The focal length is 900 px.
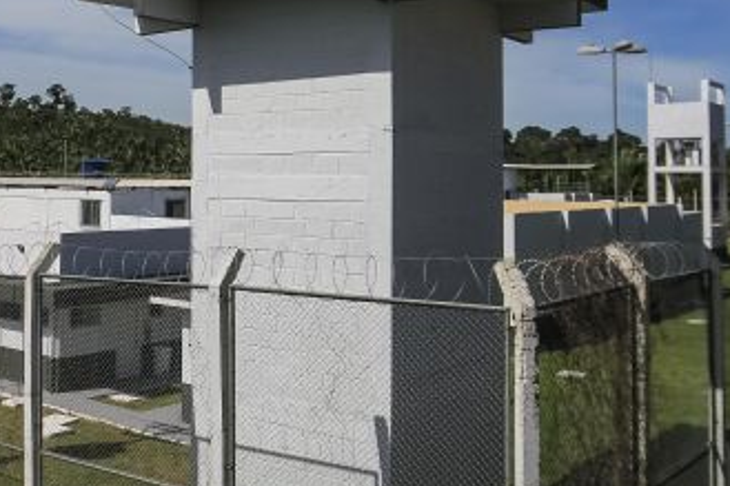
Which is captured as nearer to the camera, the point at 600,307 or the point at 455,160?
the point at 600,307

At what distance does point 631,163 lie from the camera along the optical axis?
6950cm

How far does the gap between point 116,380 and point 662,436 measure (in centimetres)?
683

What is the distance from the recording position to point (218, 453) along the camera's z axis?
666cm

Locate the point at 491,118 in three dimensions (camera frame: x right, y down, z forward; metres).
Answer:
(1.42, -1.48, 10.93)

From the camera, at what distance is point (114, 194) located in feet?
130

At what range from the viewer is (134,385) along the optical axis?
9.52 meters

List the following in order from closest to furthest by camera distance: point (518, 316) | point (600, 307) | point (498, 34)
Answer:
point (518, 316) → point (600, 307) → point (498, 34)

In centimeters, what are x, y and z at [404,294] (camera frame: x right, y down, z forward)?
(34, 47, 921)

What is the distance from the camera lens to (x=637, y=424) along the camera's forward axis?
21.1 ft

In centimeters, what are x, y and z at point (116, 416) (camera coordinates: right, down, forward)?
(-286, 198, 1028)

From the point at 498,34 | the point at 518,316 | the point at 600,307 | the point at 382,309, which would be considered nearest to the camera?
the point at 518,316

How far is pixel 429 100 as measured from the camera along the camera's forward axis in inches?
378

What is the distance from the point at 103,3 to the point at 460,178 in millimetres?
4614

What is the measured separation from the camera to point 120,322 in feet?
34.8

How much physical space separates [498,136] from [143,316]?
4.73 metres

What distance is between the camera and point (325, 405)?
917 cm

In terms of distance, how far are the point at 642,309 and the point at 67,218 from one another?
28.3 m

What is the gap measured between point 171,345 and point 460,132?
394cm

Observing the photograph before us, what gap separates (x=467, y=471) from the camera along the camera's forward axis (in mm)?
10517

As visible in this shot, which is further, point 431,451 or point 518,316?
point 431,451

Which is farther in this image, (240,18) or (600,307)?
(240,18)

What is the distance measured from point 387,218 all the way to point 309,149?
3.73 feet
